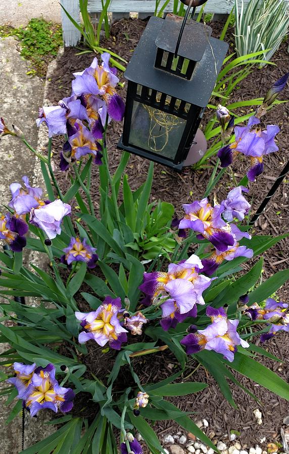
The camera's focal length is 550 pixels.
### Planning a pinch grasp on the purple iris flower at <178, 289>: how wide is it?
3.7 in

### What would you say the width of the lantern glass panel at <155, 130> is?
3.2 in

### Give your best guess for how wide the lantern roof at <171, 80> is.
5.6 in

